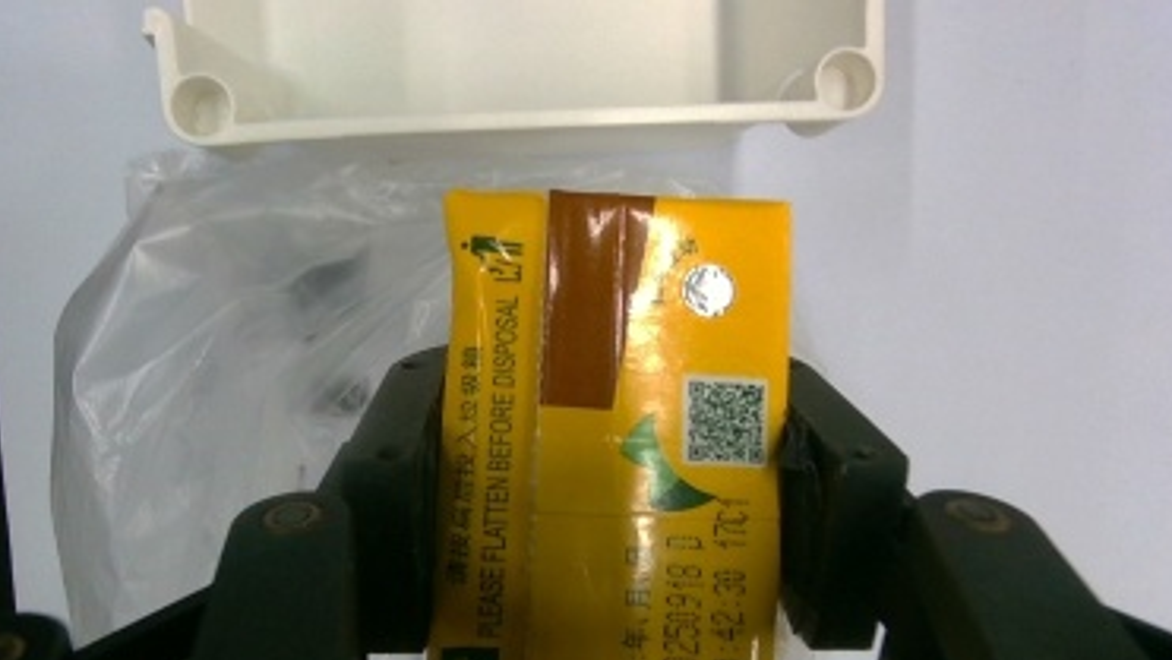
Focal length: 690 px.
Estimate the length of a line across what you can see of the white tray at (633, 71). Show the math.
Real size ≈ 18.8 cm
Edges: (159, 72), (879, 72)
Size in pixels = 879 − 159 = 720 px
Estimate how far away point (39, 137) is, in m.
0.255
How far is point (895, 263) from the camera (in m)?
0.267
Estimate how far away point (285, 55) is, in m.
0.252
